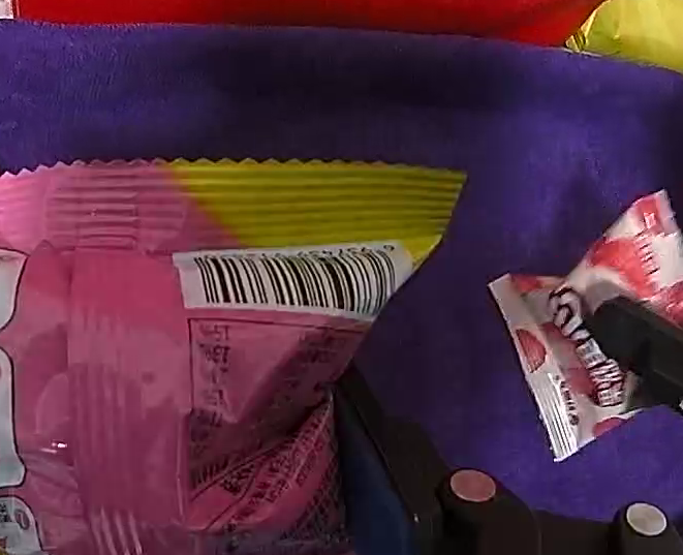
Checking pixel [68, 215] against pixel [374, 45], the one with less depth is pixel [68, 215].
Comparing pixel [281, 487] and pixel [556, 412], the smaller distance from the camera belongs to pixel [281, 487].
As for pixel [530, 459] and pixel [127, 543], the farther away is pixel [530, 459].
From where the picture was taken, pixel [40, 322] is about 7 cm away.
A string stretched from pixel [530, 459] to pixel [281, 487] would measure 14 cm.
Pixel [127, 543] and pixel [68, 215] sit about 5 cm from each other.
